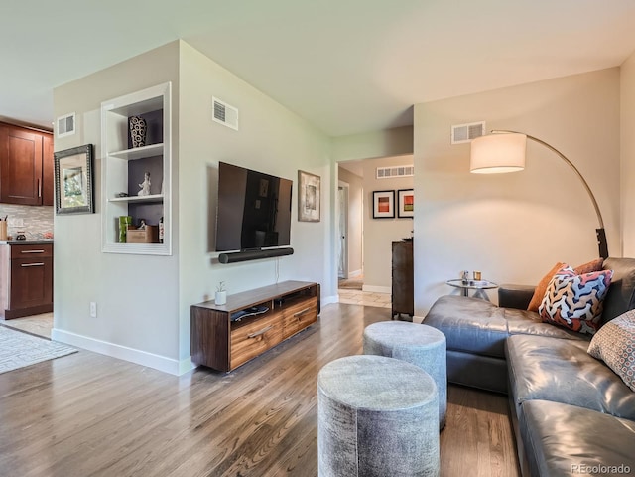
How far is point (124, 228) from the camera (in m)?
2.857
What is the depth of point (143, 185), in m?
2.818
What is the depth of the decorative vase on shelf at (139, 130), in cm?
280.1
